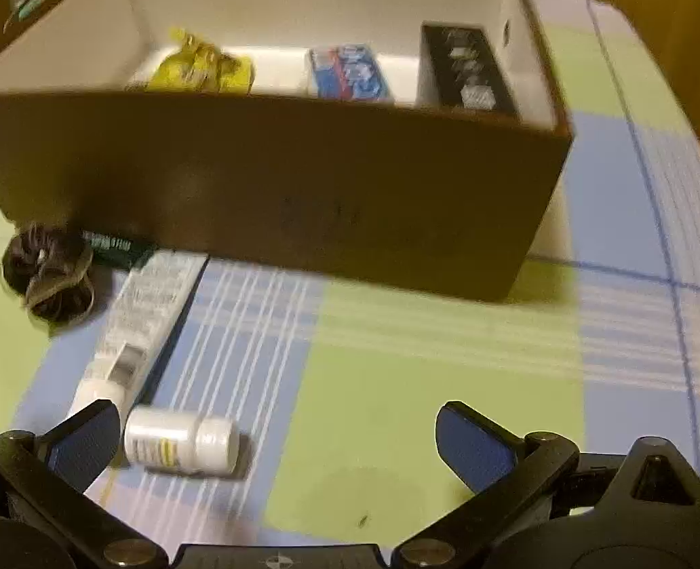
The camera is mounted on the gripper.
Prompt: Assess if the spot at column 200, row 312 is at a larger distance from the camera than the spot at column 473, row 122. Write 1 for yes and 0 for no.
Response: 1

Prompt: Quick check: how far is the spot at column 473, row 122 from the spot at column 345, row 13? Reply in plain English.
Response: My estimate is 26.9cm.

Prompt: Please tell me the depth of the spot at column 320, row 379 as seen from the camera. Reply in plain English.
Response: Depth: 24.9cm.

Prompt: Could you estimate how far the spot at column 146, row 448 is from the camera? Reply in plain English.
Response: 20.1cm or so.

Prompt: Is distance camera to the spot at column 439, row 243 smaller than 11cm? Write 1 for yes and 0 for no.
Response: 0

